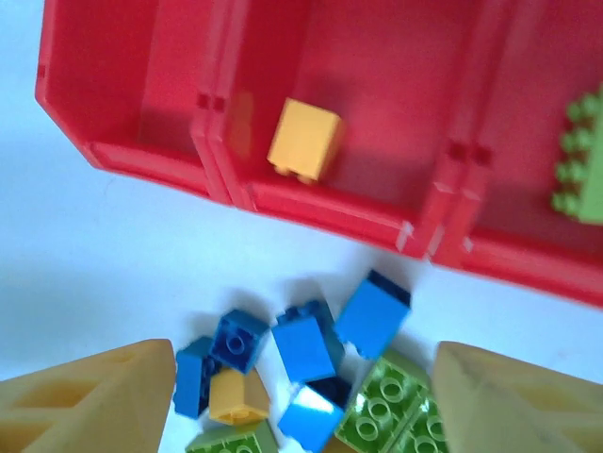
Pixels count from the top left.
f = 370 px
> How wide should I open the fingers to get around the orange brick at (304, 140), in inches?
That'd be about 1.5 inches.
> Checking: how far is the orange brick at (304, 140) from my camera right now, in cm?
I'd say 21.6 centimeters.
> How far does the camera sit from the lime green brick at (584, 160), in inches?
The lime green brick at (584, 160) sits about 7.1 inches away.
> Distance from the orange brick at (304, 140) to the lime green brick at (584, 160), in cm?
14.3 centimeters or so.
